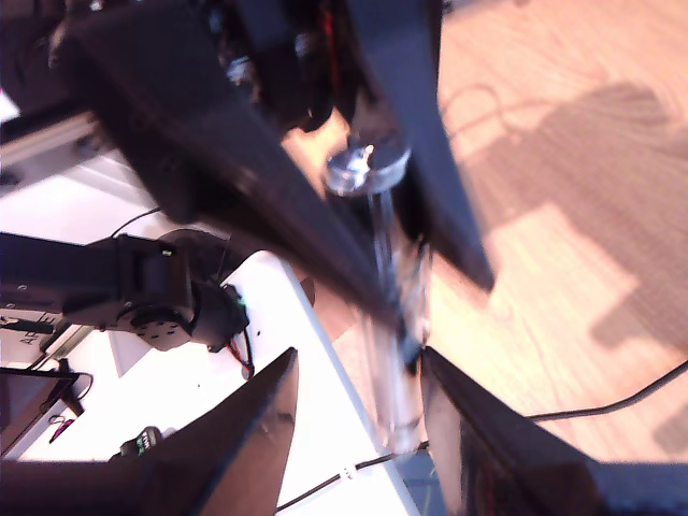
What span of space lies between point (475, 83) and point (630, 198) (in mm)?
173

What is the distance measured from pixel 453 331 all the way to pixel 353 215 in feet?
1.019

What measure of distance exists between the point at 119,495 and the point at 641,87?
42.2 cm

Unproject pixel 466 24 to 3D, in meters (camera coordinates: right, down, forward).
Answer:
(0.110, -0.223, 0.467)

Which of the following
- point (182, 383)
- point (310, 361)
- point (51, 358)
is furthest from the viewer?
point (51, 358)

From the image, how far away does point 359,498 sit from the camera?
39.7cm

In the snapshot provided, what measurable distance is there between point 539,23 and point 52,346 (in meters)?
1.389

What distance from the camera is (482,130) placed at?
16.85 inches

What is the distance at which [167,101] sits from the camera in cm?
10.1

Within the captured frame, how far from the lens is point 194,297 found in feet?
1.506

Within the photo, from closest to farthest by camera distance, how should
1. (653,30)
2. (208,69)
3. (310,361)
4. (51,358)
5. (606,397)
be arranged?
(208,69), (606,397), (653,30), (310,361), (51,358)

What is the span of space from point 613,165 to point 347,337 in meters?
0.263

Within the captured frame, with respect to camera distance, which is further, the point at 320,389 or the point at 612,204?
the point at 320,389

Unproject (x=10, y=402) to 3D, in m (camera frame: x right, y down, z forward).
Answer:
(-0.790, 0.337, 1.139)

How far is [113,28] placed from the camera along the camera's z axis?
9.7cm

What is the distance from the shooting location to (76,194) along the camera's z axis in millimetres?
1057

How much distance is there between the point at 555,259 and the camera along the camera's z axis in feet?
1.200

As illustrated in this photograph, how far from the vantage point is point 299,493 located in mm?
426

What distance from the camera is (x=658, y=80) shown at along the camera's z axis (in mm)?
359

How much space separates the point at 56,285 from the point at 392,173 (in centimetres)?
33.9

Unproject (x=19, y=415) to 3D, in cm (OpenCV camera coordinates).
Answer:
(-79.5, 38.0, 117.9)

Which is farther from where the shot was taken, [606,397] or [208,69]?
[606,397]

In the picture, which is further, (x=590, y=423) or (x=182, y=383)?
(x=182, y=383)
